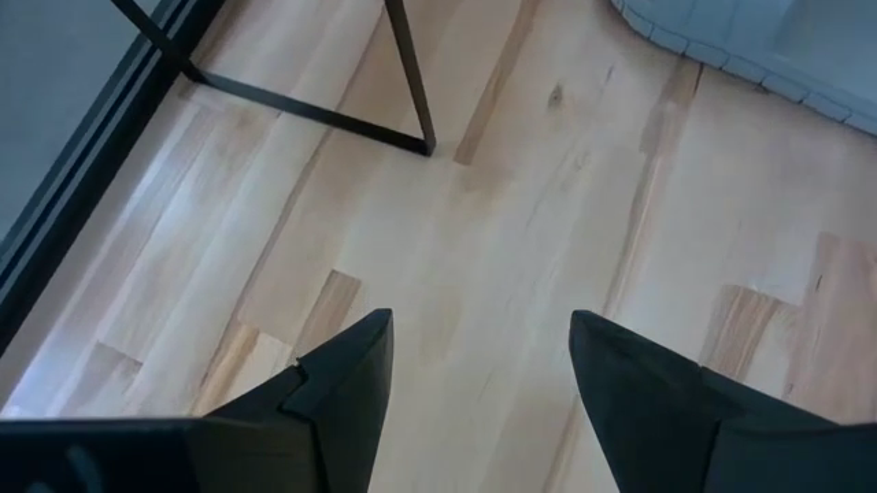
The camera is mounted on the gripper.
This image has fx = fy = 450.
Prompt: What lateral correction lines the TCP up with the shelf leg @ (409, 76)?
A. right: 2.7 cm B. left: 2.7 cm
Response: B

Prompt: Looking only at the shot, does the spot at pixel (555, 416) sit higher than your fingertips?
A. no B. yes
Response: A

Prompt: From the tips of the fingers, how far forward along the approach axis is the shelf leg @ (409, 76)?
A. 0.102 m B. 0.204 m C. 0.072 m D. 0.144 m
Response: D

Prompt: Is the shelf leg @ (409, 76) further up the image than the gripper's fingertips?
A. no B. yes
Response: B

